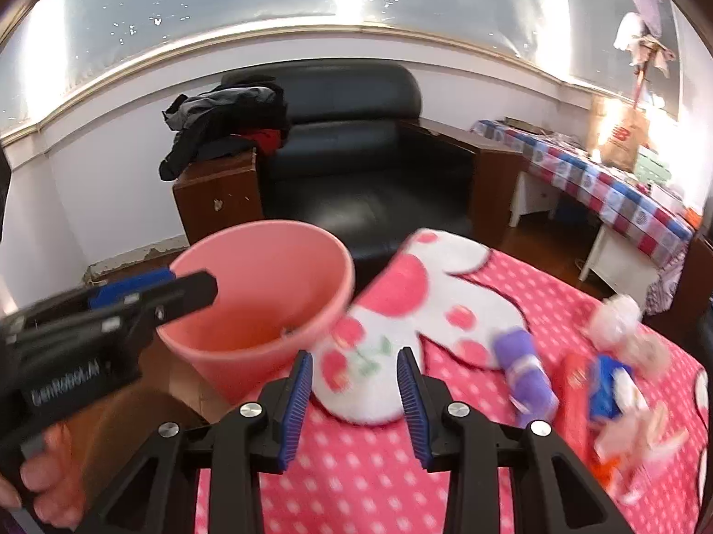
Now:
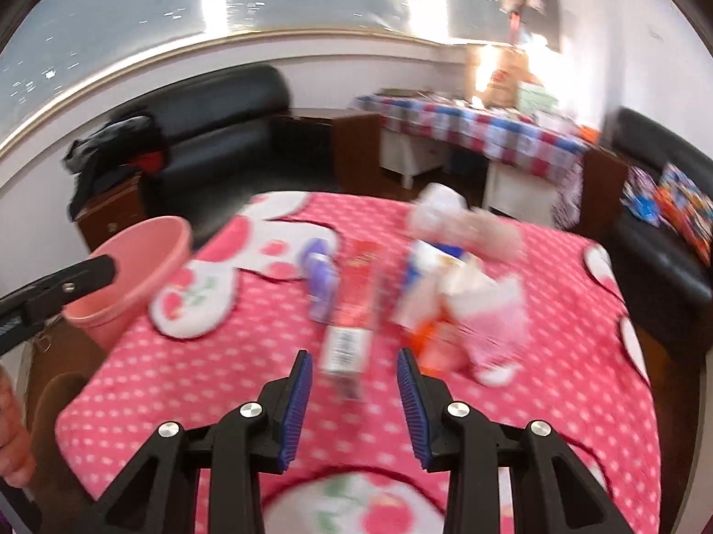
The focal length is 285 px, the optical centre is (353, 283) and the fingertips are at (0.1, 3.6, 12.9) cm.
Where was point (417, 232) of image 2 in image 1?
[597, 337]
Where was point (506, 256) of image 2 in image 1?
[652, 378]
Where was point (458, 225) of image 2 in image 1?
[637, 345]
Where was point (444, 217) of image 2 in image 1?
[628, 333]
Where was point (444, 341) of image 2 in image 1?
[620, 471]
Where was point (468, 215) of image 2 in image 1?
[643, 336]
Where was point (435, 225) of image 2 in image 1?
[618, 339]
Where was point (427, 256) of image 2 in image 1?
[627, 388]
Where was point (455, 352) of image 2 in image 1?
[622, 480]
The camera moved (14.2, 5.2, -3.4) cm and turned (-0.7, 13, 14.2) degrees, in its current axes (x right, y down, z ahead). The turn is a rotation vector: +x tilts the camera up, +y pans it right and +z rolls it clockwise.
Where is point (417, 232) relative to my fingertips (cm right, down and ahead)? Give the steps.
Match in image 1: (597, 337)
Lens distortion: too large to triangulate
Depth by eye ≈ 30.6 cm
Right of the camera ≈ 7.0 cm
Down from the camera ≈ -5.7 cm
From the fingertips = (right, down, depth) - fingertips = (7.0, -5.7, 30.6) - (0.1, 3.6, 12.9) = (6.9, -9.3, 17.7) cm
Between the fingers? no
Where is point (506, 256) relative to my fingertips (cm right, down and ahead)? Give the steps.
Match in image 1: (652, 378)
Lens distortion: too large to triangulate
Depth by eye ≈ 27.0 cm
Right of the camera ≈ 16.2 cm
Down from the camera ≈ -2.8 cm
From the fingertips = (right, down, depth) - fingertips = (16.2, -2.8, 27.0) - (0.1, 3.6, 12.9) = (16.1, -6.4, 14.1) cm
Between the fingers? no
